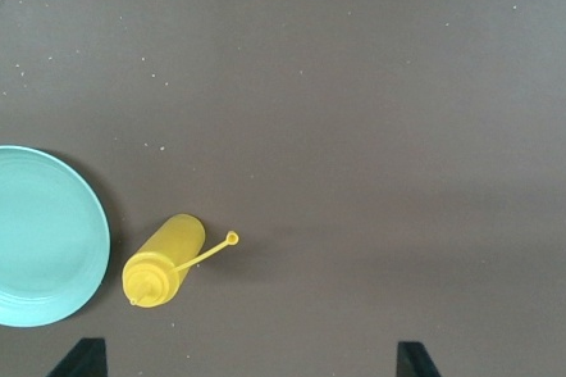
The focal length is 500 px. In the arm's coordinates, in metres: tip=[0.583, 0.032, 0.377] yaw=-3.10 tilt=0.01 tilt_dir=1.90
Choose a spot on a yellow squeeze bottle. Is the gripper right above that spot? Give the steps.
Yellow squeeze bottle: at (164, 260)
Spot straight below the gripper: (274, 183)
Gap right in the image ≈ -0.091 m
Gap up in the image ≈ -0.043 m
Image right, in the arm's axes = (cos(yaw), sin(yaw)) = (cos(-3.10), sin(-3.10)) = (-0.999, -0.042)
Image up, in the arm's axes = (-sin(yaw), cos(yaw)) = (0.042, -0.999)
Move = gap right × image right + gap up × image up = -0.091 × (-0.999, -0.042) + (-0.043) × (0.042, -0.999) = (0.089, 0.047) m
Target = tip + move = (0.583, 0.032) + (0.089, 0.047) = (0.672, 0.079) m
Distance to move = √(0.089² + 0.047²) = 0.101 m
Lined up (within 0.02 m)? 0.101 ≥ 0.02, so no
